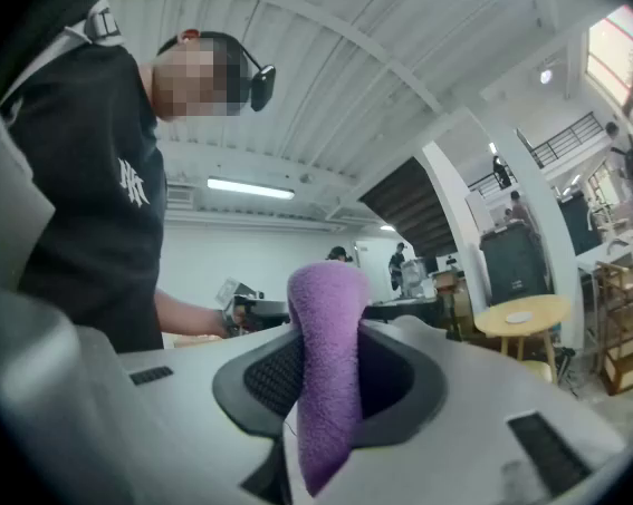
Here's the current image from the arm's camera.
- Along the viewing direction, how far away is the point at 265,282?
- 3.12 metres
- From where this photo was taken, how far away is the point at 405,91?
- 1.14 metres
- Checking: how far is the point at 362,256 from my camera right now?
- 4.17 metres
